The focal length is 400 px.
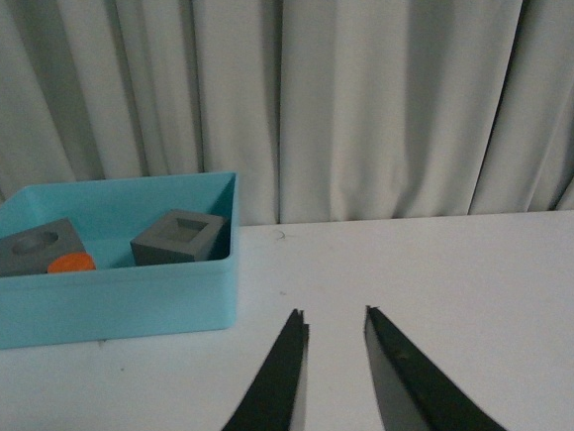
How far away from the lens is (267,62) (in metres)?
0.539

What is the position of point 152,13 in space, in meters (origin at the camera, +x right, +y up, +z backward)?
(-0.161, 0.242, -0.476)

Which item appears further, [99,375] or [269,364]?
[99,375]

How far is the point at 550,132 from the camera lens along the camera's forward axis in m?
0.577

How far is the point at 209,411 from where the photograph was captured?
365mm

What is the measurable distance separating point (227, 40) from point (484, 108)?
365mm

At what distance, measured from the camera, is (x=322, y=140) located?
57.8 centimetres

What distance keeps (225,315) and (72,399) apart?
0.168 m

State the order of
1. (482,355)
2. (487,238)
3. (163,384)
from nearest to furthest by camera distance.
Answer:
(163,384), (482,355), (487,238)

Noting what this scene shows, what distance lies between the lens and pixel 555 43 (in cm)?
50.7

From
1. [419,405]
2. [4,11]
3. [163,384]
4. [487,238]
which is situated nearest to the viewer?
[419,405]

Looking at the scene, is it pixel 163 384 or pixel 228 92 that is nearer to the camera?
pixel 163 384

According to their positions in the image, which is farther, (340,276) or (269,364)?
(340,276)

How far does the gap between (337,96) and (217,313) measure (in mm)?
327

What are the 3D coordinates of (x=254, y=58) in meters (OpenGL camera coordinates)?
(-0.043, 0.208, -0.531)

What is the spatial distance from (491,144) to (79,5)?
58.9 centimetres

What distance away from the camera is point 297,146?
0.583 m

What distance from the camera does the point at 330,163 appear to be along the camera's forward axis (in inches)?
23.63

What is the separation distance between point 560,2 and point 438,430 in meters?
0.599

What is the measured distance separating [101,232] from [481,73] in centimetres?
60.6

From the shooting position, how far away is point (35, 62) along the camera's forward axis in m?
0.528

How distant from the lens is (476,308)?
1.570ft

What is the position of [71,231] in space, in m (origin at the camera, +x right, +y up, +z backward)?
(-0.272, -0.020, -0.495)
